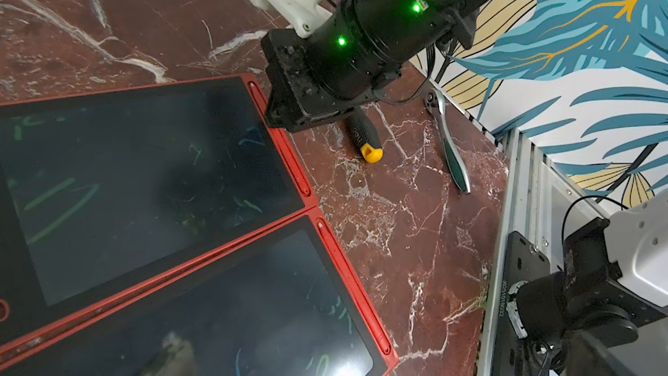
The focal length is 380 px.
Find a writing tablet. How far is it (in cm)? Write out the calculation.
Pixel: (88, 193)
Edge pixels: (79, 96), (152, 283)
Span in pixels = sqrt((152 - 79)^2 + (283 - 96)^2) = 201 px
Real span: about 14.2 cm
Depth = focal length * real span / span in pixels = 380 * 14.2 / 201 = 26.8 cm
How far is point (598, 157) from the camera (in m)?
0.645
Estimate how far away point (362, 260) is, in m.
0.356
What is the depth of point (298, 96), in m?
0.267
